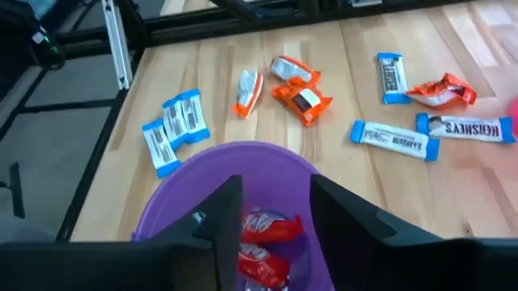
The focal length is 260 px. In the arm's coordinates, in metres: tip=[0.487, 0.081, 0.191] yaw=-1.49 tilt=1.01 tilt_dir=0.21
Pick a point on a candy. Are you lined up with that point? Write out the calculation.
Candy: pixel (394, 138)
Going straight down, the gripper lands at: (308, 273)
Offset right in the picture ≈ 0.117 m
Offset up in the picture ≈ 0.140 m
Picture right, in the arm's axes = (cos(yaw), sin(yaw)) = (cos(-1.49), sin(-1.49)) = (0.081, -0.997)
Picture up, in the arm's axes = (-sin(yaw), cos(yaw)) = (0.997, 0.081)
Move = offset right × picture right + offset up × picture up = 0.117 × (0.081, -0.997) + 0.140 × (0.997, 0.081) = (0.149, -0.105) m
Goal = tip + move = (0.487, 0.081) + (0.149, -0.105) = (0.636, -0.024) m
Distance to move = √(0.149² + (-0.105)²) = 0.182 m
Lined up (within 0.02 m)? 0.182 ≥ 0.02, so no
